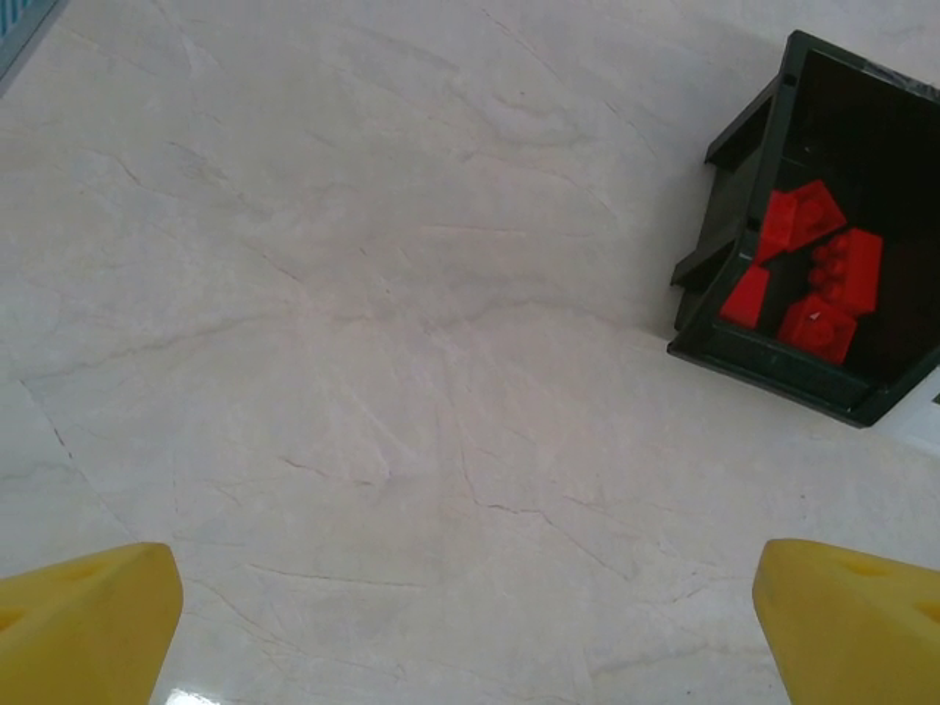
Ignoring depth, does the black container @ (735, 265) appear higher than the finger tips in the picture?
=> yes
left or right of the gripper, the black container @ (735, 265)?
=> right
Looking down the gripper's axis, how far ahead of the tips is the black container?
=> around 7.8 inches
